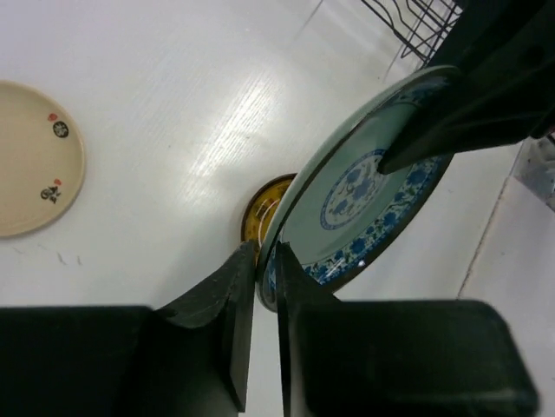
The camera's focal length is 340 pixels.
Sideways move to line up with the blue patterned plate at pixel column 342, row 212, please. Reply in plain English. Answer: About 4.4 centimeters to the right.
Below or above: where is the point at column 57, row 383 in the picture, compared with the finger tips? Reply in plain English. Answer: The point at column 57, row 383 appears below the finger tips in the picture.
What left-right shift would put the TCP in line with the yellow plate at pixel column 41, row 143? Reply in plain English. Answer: Close to 23.9 centimeters to the left.
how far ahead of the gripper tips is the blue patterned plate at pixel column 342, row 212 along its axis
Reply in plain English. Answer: About 4.7 centimeters.
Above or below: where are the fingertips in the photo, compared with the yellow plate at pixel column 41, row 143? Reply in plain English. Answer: In the photo, the fingertips are below the yellow plate at pixel column 41, row 143.
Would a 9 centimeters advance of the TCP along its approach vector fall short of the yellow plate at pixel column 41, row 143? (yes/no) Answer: yes
